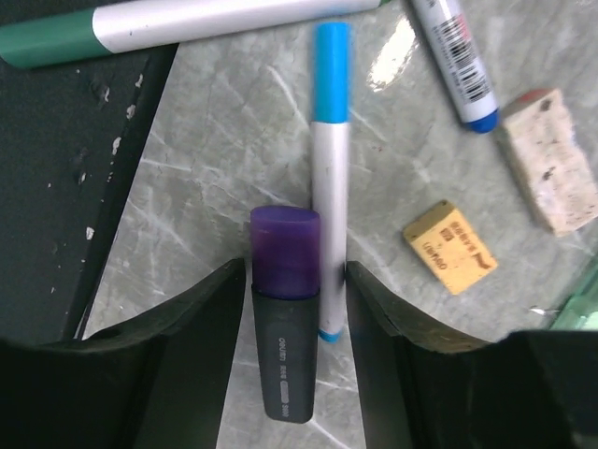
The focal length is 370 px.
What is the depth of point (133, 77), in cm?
12.3
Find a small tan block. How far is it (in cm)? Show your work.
Position in the image: (443, 238)
Opposite edges: (425, 214), (474, 282)
Size in pixels = sqrt((474 - 425)^2 + (282 - 214)^2) = 84 px
Physical size: about 3.4 cm
Depth = focal length * physical size / size in pixels = 370 * 3.4 / 84 = 15.0 cm
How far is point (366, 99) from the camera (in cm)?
13.0
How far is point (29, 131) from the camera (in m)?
0.128
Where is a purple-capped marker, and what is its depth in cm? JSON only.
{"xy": [285, 233], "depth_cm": 12.8}
